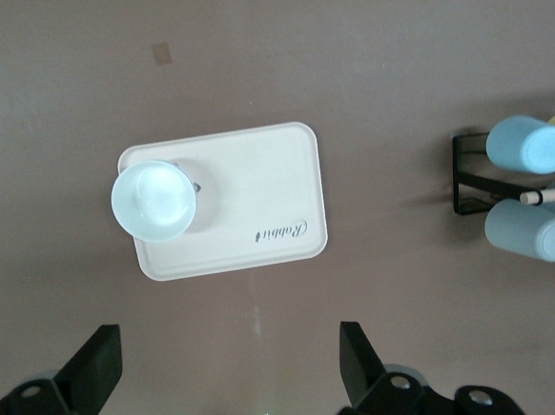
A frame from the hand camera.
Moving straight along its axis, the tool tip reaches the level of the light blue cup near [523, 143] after 28.4 cm.
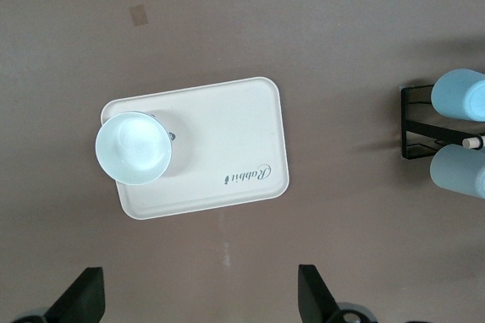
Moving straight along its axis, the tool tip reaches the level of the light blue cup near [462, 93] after 28.3 cm.
